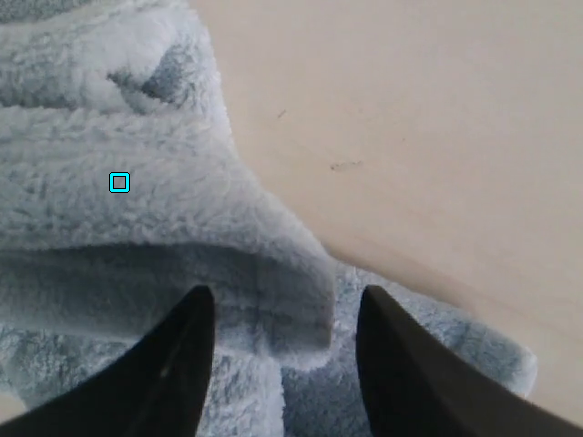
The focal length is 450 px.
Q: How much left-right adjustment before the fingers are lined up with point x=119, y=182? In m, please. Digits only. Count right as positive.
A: -0.036
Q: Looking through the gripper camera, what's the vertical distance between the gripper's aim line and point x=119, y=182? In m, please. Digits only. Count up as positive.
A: 0.042
